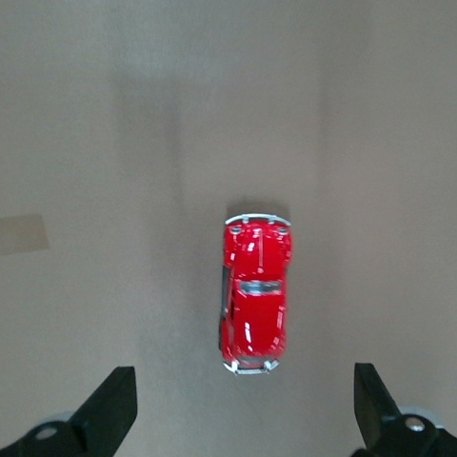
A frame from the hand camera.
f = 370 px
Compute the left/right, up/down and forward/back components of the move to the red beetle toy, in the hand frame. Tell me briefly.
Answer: Move the gripper 0 cm right, 2 cm up and 7 cm forward.
